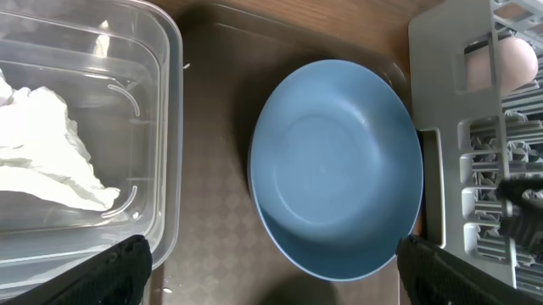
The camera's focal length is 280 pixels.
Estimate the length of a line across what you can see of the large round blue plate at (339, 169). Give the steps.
Real span: about 19.8 cm
Opposite edges: (335, 60), (335, 280)
Span in the image = 280 - 60 = 220 px
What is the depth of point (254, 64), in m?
0.273
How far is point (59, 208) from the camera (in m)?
0.191
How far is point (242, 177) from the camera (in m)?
0.257
